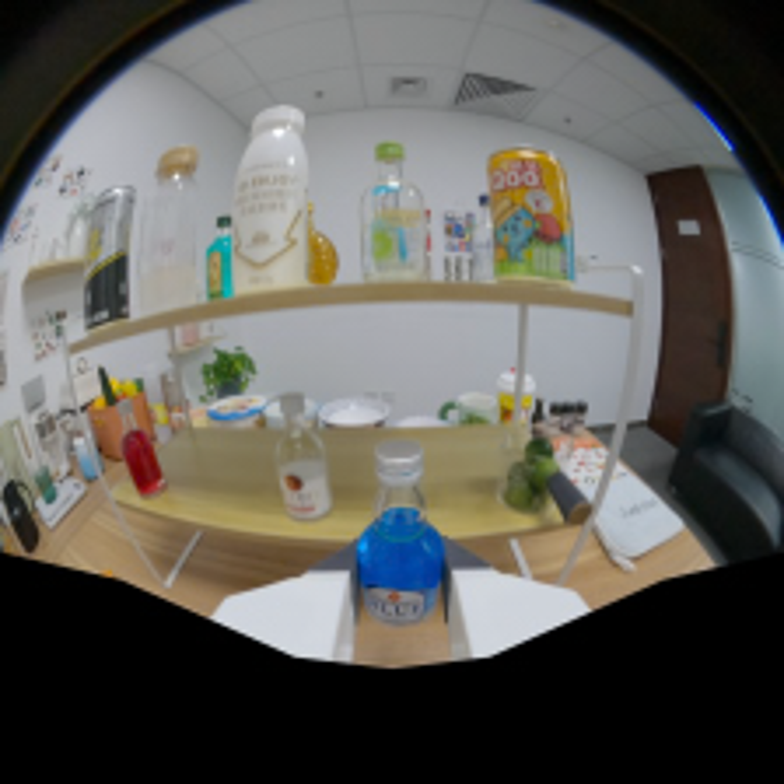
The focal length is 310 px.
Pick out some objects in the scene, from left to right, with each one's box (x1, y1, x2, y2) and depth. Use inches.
1. clear bottle with tan cap: [136, 147, 200, 315]; 6.3 in
2. green potted plant: [200, 346, 256, 402]; 51.8 in
3. clear glass bottle: [206, 217, 234, 301]; 10.0 in
4. white milk bottle: [231, 105, 308, 294]; 5.7 in
5. clear glass bottle: [276, 392, 332, 522]; 7.9 in
6. clear glass bottle: [308, 203, 340, 284]; 10.6 in
7. clear glass bottle: [360, 144, 427, 284]; 6.0 in
8. yellow can: [486, 147, 574, 284]; 5.3 in
9. jar of green fruit: [497, 427, 560, 514]; 8.2 in

